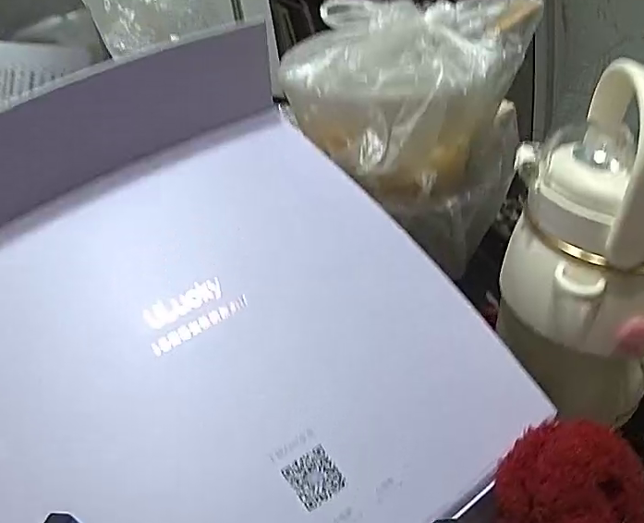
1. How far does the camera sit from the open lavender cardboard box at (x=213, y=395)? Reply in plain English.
In this image, the depth of the open lavender cardboard box at (x=213, y=395) is roughly 0.209 m.
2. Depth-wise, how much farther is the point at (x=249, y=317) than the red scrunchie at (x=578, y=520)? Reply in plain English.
Depth-wise, the point at (x=249, y=317) exceeds the red scrunchie at (x=578, y=520) by 0.060 m.
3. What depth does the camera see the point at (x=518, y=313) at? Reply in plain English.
The picture puts the point at (x=518, y=313) at a depth of 0.267 m.
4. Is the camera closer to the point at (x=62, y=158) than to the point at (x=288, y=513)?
no
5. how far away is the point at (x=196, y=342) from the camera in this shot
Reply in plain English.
The camera is separated from the point at (x=196, y=342) by 0.221 m.
